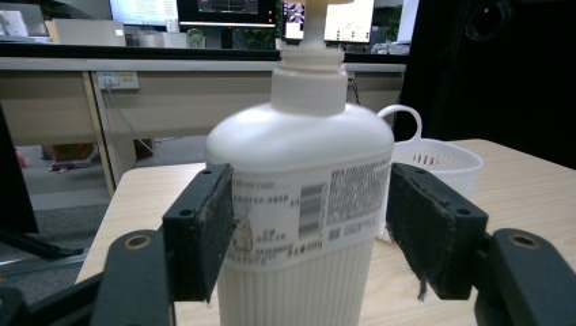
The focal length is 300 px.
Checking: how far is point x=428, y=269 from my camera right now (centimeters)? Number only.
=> 7.6
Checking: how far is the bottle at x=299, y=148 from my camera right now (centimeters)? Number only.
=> 12.3
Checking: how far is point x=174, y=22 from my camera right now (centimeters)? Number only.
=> 178.3
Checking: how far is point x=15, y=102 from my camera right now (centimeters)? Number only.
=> 134.3
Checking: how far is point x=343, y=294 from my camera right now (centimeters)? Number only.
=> 16.7
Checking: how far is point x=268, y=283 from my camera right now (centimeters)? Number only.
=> 14.2
